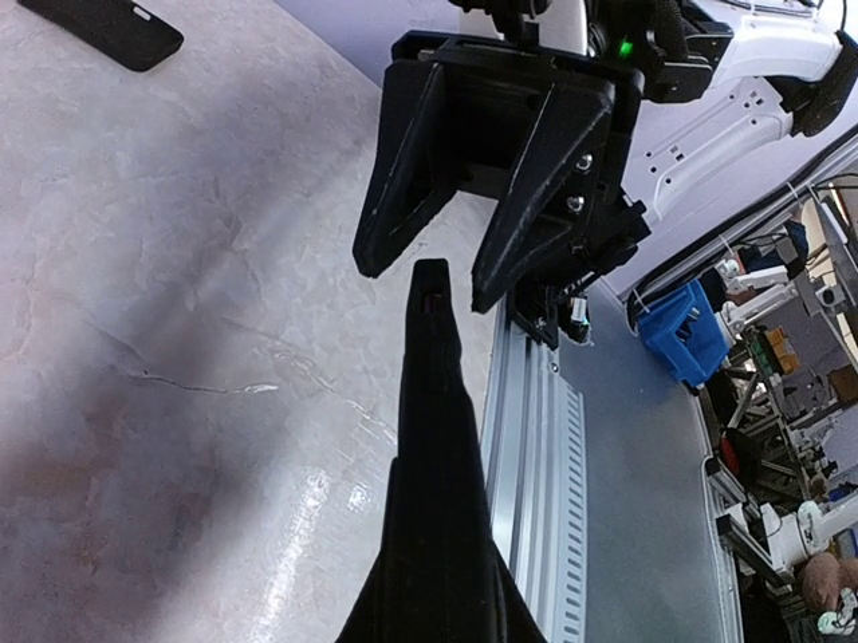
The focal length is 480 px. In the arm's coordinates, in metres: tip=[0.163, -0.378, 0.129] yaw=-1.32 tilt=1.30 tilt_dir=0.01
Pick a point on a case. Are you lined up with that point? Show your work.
Case: at (118, 30)
Spot straight below the gripper: (241, 602)
Error right in the picture ≈ -0.226 m
Error up in the picture ≈ 0.320 m
Picture right, in the arm's axes = (cos(yaw), sin(yaw)) = (cos(-1.32), sin(-1.32)) = (0.248, -0.969)
Picture up, in the arm's axes = (-sin(yaw), cos(yaw)) = (0.969, 0.248)
Move = error right × picture right + error up × picture up = -0.226 × (0.248, -0.969) + 0.320 × (0.969, 0.248) = (0.254, 0.298) m
Target = tip + move = (0.163, -0.378) + (0.254, 0.298) = (0.417, -0.080) m
Length of the move = √(0.254² + 0.298²) = 0.392 m
Lined up (within 0.02 m)? 0.392 ≥ 0.02, so no
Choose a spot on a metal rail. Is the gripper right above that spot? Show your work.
Metal rail: at (536, 457)
Spot straight below the gripper: (241, 602)
Error right in the picture ≈ 0.213 m
Error up in the picture ≈ 0.139 m
Picture right, in the arm's axes = (cos(yaw), sin(yaw)) = (cos(-1.32), sin(-1.32)) = (0.248, -0.969)
Picture up, in the arm's axes = (-sin(yaw), cos(yaw)) = (0.969, 0.248)
Move = error right × picture right + error up × picture up = 0.213 × (0.248, -0.969) + 0.139 × (0.969, 0.248) = (0.188, -0.172) m
Target = tip + move = (0.163, -0.378) + (0.188, -0.172) = (0.351, -0.550) m
Length of the move = √(0.188² + (-0.172)²) = 0.255 m
Lined up (within 0.02 m)? 0.255 ≥ 0.02, so no
